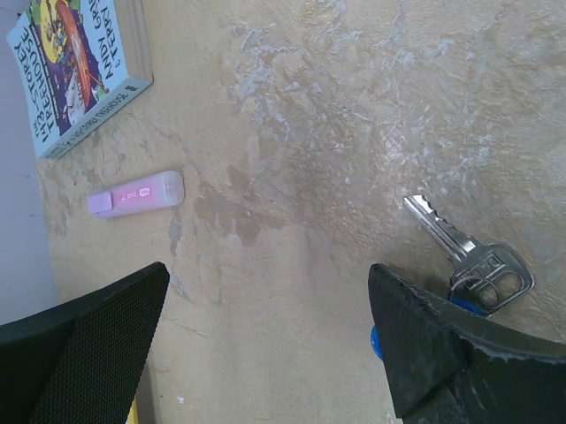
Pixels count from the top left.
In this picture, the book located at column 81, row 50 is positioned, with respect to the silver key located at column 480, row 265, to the left.
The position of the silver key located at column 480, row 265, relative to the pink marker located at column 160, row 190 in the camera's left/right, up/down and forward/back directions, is 15.6 centimetres to the right, 3.5 centimetres down and 10.0 centimetres back.
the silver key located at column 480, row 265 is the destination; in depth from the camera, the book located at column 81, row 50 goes closer
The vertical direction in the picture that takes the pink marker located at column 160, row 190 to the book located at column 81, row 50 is up.
